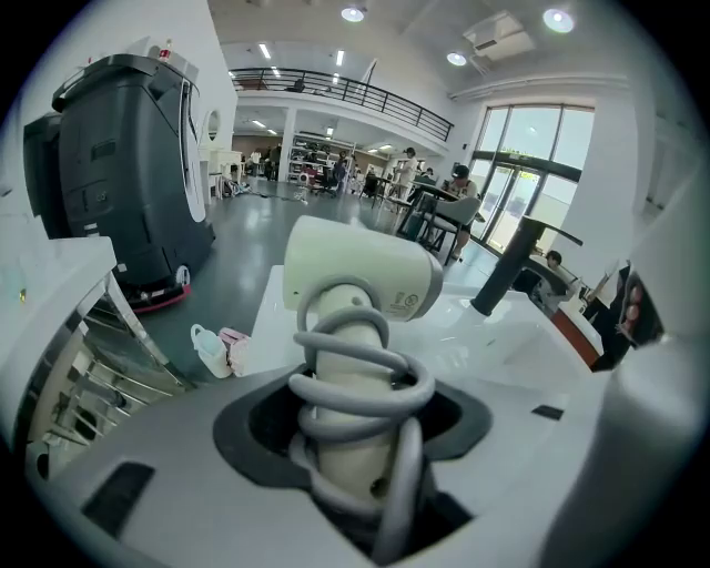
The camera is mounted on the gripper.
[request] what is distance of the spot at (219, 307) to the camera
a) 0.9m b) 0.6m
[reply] b
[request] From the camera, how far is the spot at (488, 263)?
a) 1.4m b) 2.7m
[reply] b
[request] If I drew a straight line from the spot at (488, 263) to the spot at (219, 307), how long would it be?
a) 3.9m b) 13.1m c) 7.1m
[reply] a
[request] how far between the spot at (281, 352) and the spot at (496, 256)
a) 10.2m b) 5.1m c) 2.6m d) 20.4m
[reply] b
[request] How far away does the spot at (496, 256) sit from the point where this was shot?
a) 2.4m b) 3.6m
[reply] b
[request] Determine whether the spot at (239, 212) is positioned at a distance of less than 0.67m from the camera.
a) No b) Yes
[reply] a
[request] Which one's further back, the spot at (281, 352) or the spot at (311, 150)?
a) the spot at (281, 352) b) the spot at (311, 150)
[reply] b
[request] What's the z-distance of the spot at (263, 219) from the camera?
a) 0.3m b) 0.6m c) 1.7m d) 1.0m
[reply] c
